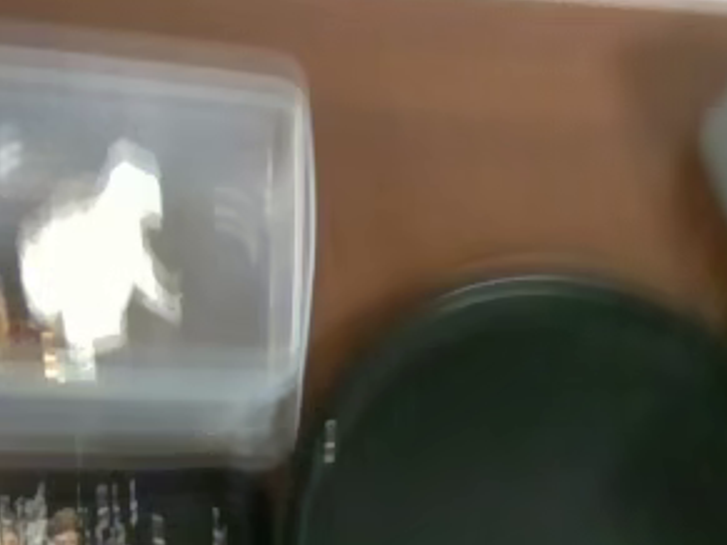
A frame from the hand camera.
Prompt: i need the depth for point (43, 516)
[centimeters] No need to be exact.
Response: 41 cm or so.

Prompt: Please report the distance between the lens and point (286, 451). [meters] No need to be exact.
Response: The depth is 0.45 m.

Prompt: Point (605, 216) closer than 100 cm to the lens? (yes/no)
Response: yes

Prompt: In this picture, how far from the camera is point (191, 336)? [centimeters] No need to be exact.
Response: Maybe 47 cm.

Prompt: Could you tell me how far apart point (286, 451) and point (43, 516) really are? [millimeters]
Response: Around 128 mm.

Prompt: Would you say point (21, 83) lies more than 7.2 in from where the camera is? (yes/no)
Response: yes

